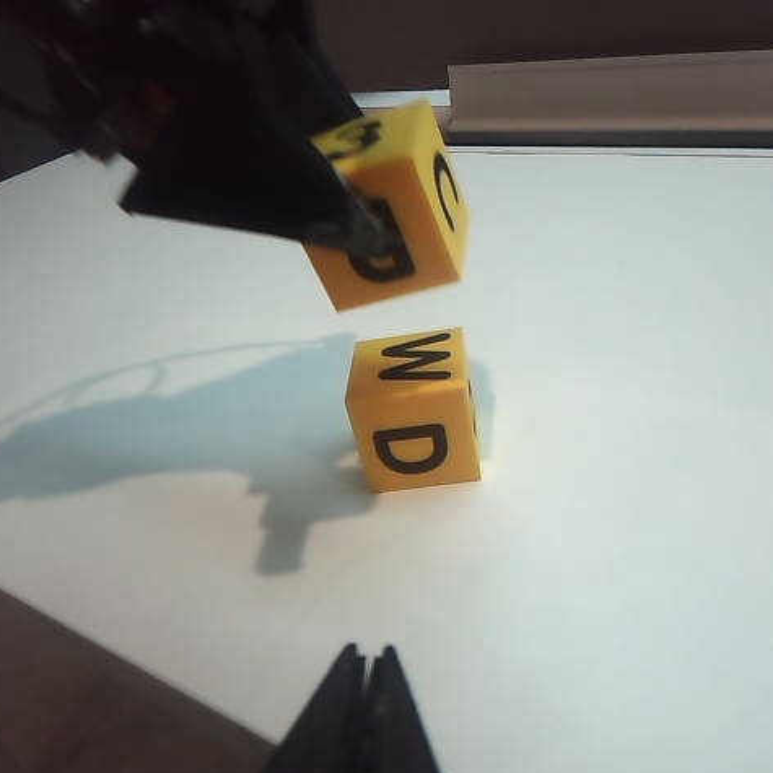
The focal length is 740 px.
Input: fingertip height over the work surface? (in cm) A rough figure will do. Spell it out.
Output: thirteen centimetres
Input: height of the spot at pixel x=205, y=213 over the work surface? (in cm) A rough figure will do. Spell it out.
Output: fourteen centimetres
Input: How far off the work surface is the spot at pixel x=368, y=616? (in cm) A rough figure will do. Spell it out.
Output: zero centimetres
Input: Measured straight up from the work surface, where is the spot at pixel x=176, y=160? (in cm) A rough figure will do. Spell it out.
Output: sixteen centimetres
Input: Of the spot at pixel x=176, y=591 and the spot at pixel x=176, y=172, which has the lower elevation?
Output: the spot at pixel x=176, y=591
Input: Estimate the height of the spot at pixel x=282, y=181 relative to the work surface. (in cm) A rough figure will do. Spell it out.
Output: fifteen centimetres
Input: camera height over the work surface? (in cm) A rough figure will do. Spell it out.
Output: twenty-one centimetres
